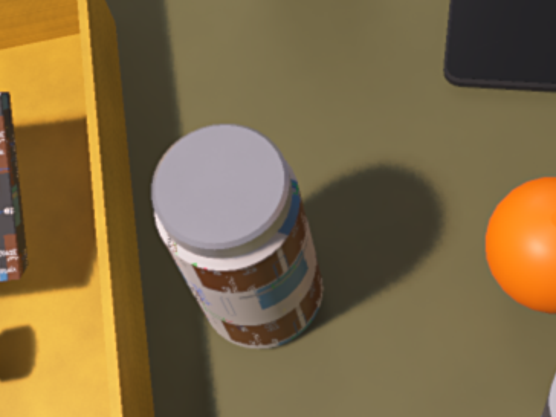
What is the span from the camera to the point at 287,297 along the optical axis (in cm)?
54.4

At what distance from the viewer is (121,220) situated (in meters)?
0.603

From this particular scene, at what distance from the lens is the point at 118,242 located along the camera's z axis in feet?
1.916

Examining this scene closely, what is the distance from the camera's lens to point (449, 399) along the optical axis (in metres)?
0.576

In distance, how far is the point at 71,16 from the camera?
0.684m

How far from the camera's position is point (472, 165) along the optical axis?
631mm

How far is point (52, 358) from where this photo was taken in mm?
611

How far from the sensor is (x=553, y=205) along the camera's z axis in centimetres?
54.5
